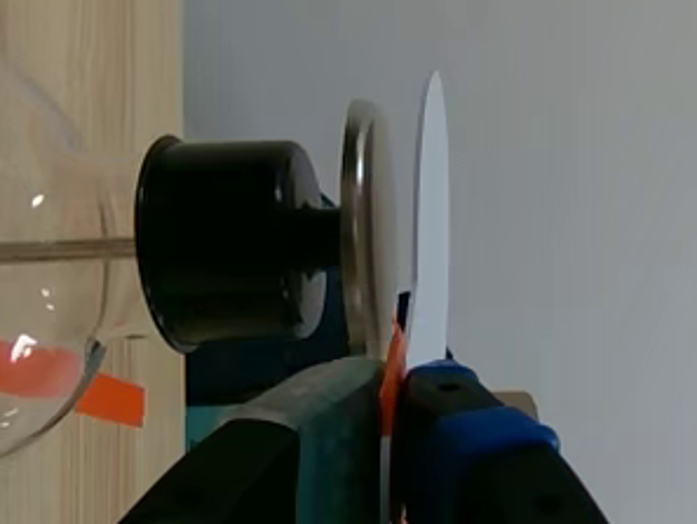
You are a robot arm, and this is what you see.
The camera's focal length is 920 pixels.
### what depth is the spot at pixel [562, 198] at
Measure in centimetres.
Approximately 105.6 centimetres

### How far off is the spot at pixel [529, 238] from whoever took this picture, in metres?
Approximately 1.080 metres

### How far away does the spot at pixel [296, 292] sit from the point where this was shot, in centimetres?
Approximately 16.3 centimetres

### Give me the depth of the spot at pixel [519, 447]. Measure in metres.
Approximately 0.101 metres

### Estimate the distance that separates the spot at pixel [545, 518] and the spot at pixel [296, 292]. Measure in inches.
Approximately 3.3 inches

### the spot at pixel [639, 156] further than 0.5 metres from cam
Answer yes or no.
Yes

